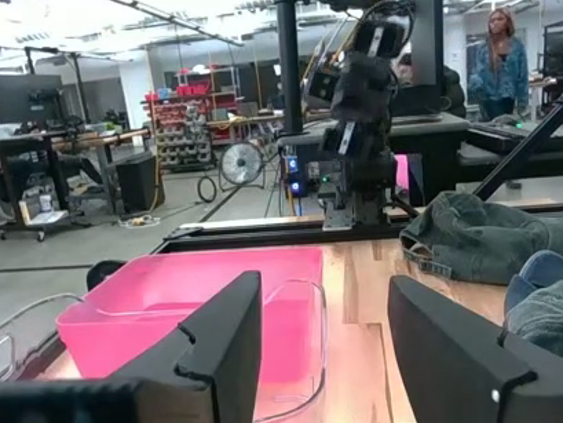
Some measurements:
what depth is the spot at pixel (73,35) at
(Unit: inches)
172.8 inches
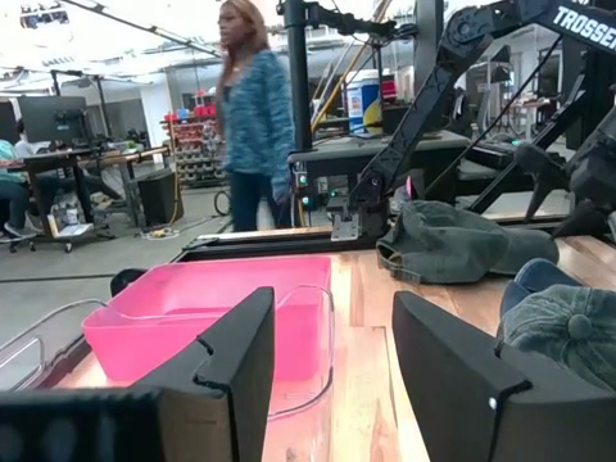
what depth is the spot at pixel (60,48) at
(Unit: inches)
166.4 inches
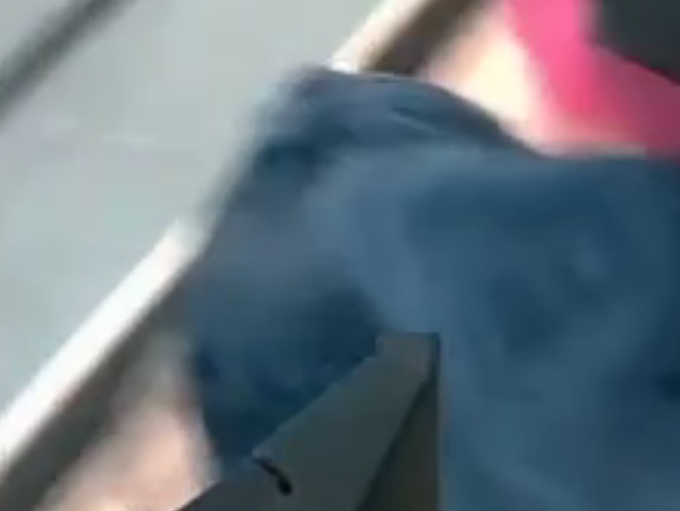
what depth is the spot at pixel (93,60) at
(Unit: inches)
68.2 inches
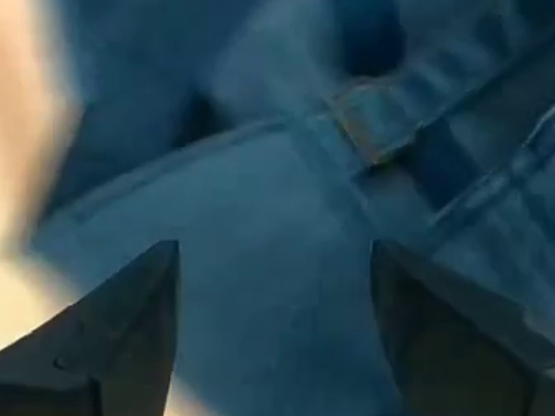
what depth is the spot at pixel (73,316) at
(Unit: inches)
2.8 inches
